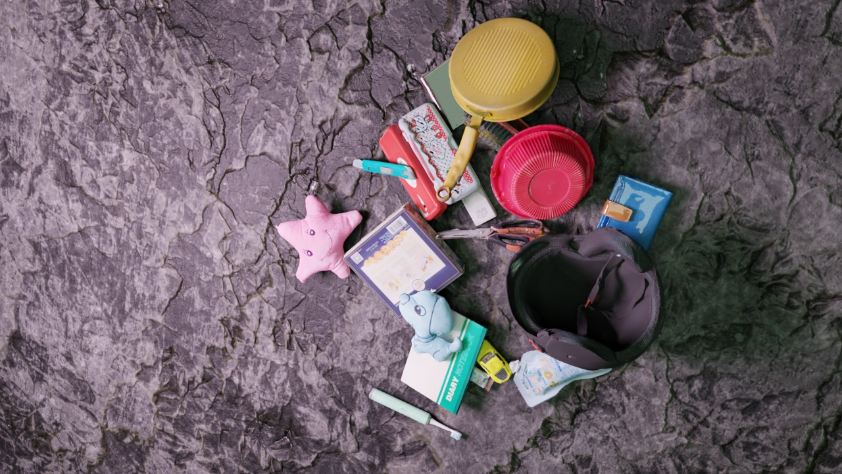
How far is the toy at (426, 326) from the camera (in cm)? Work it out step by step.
Opposite edges: (418, 291), (442, 361)
Real size across the line of sight ~ 15.2 cm
Apparent size = sqrt((442 - 418)**2 + (361 - 291)**2) = 74 px
Focal length ~ 600 px
Depth = focal length * real size / apparent size = 600 * 15.2 / 74 = 123.2 cm
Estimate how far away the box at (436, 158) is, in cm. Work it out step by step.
Opposite edges: (403, 116), (455, 202)
Real size across the line of sight ~ 19.8 cm
Apparent size = sqrt((455 - 403)**2 + (202 - 116)**2) = 100 px
Depth = focal length * real size / apparent size = 600 * 19.8 / 100 = 118.8 cm
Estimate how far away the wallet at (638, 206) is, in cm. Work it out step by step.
Opposite edges: (669, 191), (643, 248)
Real size across the line of sight ~ 11.5 cm
Apparent size = sqrt((669 - 643)**2 + (248 - 191)**2) = 63 px
Depth = focal length * real size / apparent size = 600 * 11.5 / 63 = 109.5 cm
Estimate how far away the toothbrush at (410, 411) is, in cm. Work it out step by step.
Opposite edges: (370, 392), (462, 435)
Real size across the line of sight ~ 22.7 cm
Apparent size = sqrt((462 - 370)**2 + (435 - 392)**2) = 102 px
Depth = focal length * real size / apparent size = 600 * 22.7 / 102 = 133.5 cm
